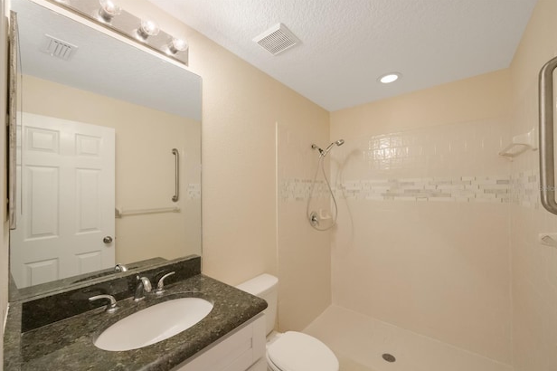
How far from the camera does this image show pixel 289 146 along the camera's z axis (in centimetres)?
199

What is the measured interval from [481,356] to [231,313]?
7.04 ft

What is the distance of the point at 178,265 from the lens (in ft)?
4.00

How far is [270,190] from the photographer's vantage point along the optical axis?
1.81 meters

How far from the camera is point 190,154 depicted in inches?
51.2

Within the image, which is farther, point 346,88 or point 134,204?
point 346,88

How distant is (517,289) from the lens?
152 centimetres

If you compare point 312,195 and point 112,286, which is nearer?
point 112,286

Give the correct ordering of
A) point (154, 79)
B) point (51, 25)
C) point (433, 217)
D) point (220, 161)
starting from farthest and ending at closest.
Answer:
point (433, 217), point (220, 161), point (154, 79), point (51, 25)

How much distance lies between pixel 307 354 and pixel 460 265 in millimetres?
1464

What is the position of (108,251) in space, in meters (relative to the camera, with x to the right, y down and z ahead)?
(-0.78, 0.30, 1.04)

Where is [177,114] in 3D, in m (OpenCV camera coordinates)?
(-0.56, -0.40, 1.28)

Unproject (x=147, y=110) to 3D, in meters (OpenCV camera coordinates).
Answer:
(-0.67, -0.38, 1.17)

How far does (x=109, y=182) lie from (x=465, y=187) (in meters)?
2.42

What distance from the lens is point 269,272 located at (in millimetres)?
1778

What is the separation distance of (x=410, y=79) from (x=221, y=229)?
1.90 meters

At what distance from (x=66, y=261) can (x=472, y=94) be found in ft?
9.12

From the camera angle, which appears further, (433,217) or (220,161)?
(433,217)

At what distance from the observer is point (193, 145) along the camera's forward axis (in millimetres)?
1317

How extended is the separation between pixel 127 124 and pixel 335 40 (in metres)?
1.28

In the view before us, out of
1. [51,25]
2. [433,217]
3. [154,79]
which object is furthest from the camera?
[433,217]

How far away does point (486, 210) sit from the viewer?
1.75 meters

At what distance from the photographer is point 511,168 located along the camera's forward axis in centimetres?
164
